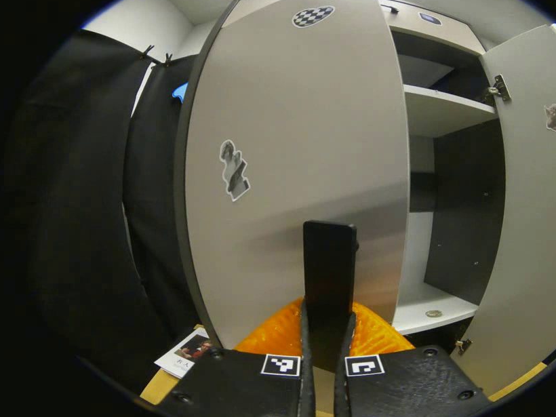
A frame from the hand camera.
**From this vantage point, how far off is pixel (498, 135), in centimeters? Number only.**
19.1

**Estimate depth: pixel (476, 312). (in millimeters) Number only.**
221

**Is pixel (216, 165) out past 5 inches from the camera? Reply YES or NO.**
YES

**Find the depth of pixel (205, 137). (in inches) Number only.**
8.9

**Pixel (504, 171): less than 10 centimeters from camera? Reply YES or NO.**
NO

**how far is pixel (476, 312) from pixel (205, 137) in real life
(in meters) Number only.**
0.528

